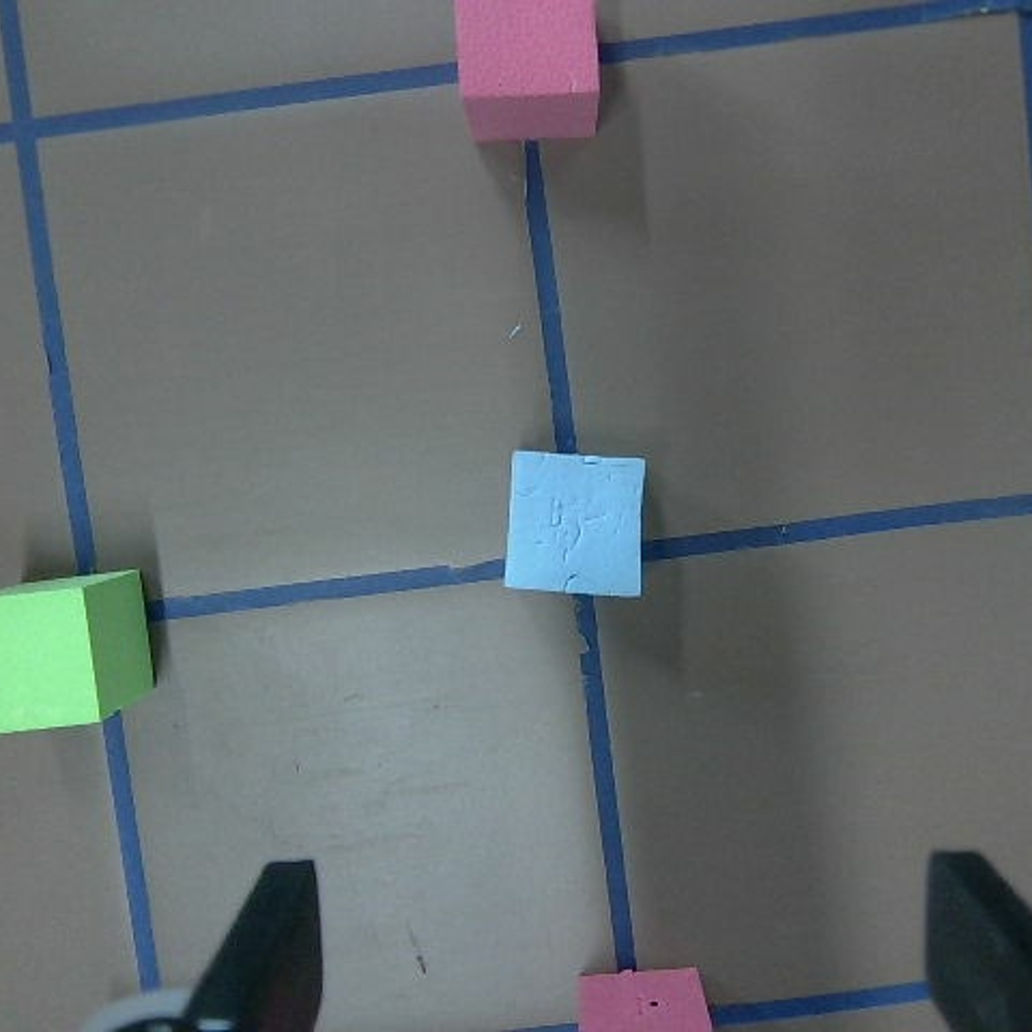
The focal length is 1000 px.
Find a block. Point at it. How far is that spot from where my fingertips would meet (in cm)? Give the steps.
Where the fingertips would meet: pixel (616, 877), depth ~ 16.0 cm
Block: pixel (52, 654), depth ~ 43.3 cm
Forward = object depth - fingertip depth = 43.3 - 16.0 = 27.3 cm
Right of the fingertips ~ -22.4 cm
Down from the fingertips ~ 0.1 cm
Straight-line distance = sqrt(forward**2 + right**2 + down**2) = sqrt(27.3**2 + (-22.4)**2 + 0.1**2) = 35.3 cm
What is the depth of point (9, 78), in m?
0.479
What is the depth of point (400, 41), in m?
0.477
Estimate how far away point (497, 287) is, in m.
0.483
